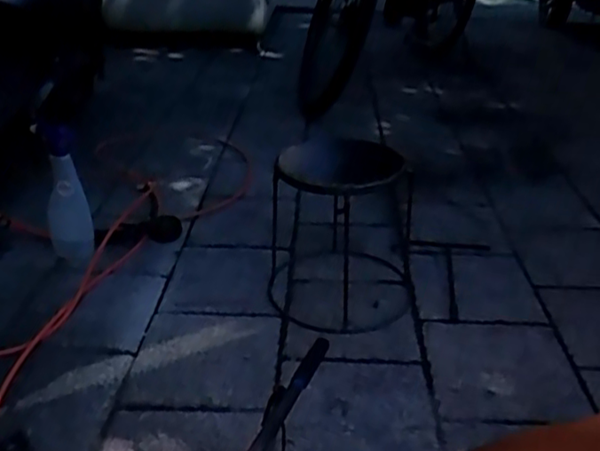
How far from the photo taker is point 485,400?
97.0 centimetres

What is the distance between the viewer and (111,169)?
1549 mm

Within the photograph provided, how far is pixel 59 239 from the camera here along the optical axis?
127.2 cm

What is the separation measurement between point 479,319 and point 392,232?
0.323m

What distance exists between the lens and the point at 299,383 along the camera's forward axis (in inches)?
32.66

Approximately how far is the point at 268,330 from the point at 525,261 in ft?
1.929

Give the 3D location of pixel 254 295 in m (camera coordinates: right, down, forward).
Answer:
(-0.089, 0.136, 1.203)

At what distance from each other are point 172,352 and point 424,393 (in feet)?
1.404

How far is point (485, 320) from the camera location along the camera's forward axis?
1.137m

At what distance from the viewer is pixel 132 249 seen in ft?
4.430

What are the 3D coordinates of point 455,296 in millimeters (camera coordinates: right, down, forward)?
(300, 138, 1188)

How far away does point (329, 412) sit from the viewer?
959 mm

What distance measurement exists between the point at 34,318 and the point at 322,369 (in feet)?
1.726

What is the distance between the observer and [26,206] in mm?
1344

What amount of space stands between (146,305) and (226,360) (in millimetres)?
230

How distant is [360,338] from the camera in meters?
1.103

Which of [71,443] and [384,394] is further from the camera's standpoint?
[384,394]

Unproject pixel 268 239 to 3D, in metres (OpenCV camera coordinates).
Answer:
(-0.070, 0.031, 1.372)

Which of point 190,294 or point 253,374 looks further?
point 190,294

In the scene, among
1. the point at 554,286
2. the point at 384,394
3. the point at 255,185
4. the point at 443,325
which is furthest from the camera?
the point at 255,185

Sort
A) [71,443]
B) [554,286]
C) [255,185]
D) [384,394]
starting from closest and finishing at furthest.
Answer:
[71,443], [384,394], [554,286], [255,185]

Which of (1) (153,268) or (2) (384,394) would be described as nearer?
(2) (384,394)

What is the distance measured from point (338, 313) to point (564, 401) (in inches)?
15.77
